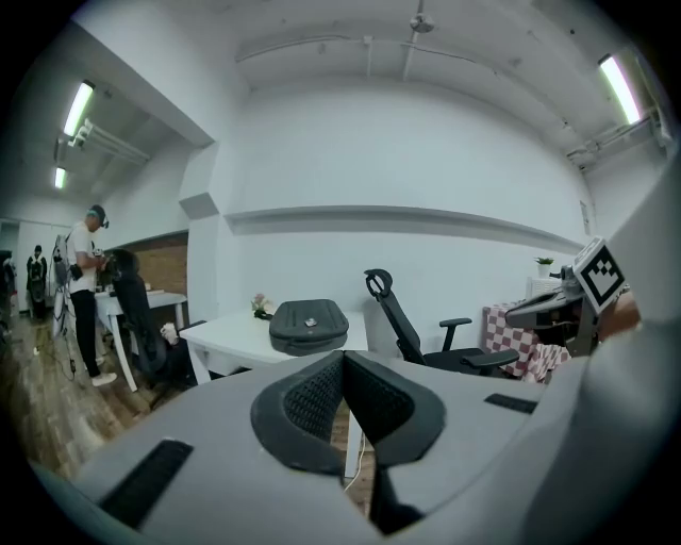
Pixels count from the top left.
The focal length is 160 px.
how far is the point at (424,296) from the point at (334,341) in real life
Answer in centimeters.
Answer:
95.2 centimeters
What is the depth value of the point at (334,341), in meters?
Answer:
0.528 meters
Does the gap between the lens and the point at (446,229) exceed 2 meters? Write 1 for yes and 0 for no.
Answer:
0
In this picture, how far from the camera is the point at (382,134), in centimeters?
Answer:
102.8 centimeters
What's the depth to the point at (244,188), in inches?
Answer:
42.8 inches
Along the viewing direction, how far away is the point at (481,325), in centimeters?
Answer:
116.7 centimeters
